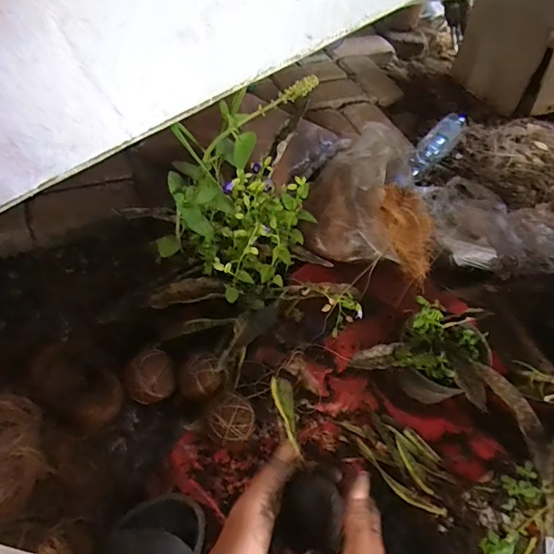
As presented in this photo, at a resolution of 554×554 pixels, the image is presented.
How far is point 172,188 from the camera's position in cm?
58.3

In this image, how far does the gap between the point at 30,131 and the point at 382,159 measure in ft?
1.690

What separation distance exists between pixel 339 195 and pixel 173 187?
282 millimetres

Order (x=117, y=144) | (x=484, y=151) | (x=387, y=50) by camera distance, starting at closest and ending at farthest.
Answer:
(x=117, y=144) < (x=484, y=151) < (x=387, y=50)

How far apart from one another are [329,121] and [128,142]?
2.224 ft

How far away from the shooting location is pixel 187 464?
64.5 cm

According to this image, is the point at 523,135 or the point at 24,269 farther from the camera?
the point at 523,135

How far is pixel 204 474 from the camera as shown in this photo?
2.117ft

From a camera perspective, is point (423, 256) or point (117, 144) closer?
point (117, 144)

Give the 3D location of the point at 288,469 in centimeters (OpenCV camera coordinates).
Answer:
(1.0, 16.8, 39.5)

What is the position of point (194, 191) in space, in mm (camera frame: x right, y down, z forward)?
(-104, -109, 572)

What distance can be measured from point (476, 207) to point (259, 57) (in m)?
0.623

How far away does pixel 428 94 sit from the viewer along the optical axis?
1246 mm

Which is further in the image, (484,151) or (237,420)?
(484,151)

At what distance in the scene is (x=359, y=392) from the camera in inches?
27.97

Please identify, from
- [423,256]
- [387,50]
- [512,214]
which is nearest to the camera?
[423,256]

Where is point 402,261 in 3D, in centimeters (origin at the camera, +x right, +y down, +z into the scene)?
(20.3, -2.6, 73.3)

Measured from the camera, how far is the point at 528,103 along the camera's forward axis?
1.223 m

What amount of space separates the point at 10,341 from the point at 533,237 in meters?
1.012

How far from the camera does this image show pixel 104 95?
0.514 metres

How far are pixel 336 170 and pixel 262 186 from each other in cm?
21.2

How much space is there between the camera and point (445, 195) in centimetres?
99.8

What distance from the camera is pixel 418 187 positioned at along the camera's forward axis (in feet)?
3.328
